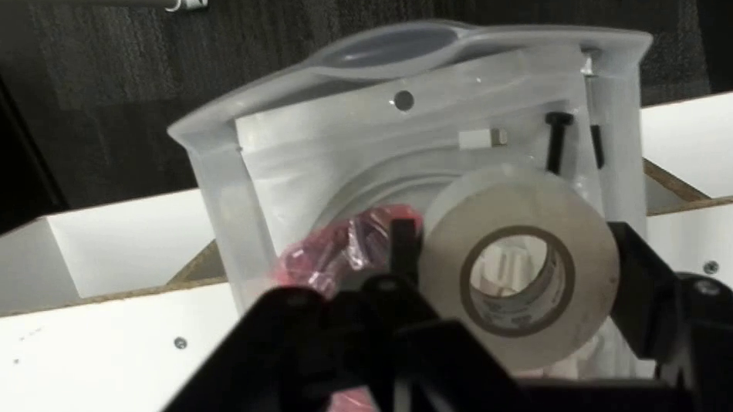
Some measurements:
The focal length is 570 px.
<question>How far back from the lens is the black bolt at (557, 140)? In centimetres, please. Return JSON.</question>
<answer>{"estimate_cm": 21.4}</answer>
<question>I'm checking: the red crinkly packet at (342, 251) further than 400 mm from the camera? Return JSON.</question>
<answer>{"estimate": false}</answer>
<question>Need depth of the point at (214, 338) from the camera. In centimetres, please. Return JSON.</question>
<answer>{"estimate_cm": 33.4}</answer>
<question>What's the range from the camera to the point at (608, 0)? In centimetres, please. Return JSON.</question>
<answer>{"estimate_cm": 96.4}</answer>
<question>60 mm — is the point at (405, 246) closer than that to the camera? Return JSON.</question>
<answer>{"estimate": false}</answer>
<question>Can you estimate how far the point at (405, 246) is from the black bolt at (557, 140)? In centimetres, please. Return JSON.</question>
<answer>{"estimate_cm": 10.0}</answer>
